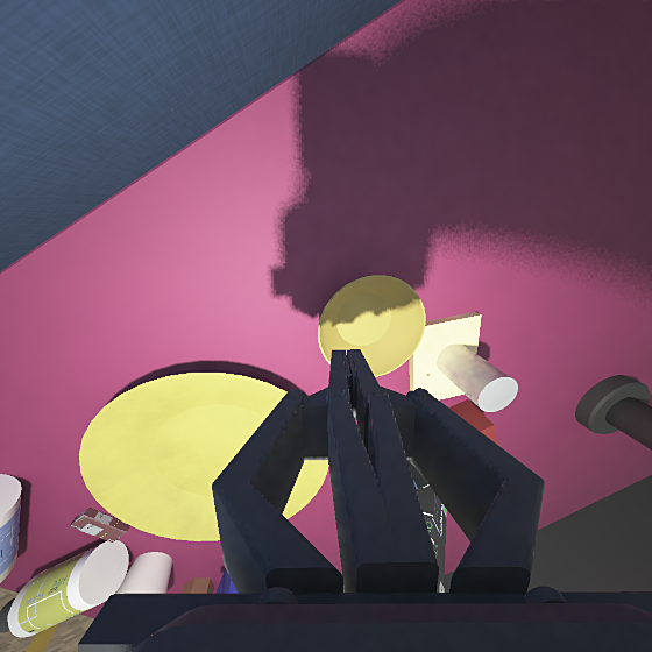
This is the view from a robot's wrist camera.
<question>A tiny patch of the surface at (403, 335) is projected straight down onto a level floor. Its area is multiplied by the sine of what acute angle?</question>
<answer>38 degrees.</answer>
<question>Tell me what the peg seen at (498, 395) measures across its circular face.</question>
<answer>3.7 centimetres.</answer>
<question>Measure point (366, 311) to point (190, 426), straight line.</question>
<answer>22.1 centimetres.</answer>
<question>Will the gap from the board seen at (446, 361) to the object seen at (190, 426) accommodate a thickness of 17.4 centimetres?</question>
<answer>No.</answer>
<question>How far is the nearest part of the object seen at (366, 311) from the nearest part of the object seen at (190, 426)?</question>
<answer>5.2 centimetres.</answer>
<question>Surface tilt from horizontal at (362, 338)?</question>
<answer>0 degrees.</answer>
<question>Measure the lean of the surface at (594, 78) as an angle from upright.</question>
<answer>90 degrees.</answer>
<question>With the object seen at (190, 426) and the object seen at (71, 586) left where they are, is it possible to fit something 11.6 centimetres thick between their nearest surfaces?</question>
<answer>No.</answer>
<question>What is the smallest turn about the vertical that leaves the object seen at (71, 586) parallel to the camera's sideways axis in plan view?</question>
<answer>25 degrees.</answer>
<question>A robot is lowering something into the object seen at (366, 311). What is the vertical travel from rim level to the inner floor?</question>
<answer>2.6 centimetres.</answer>
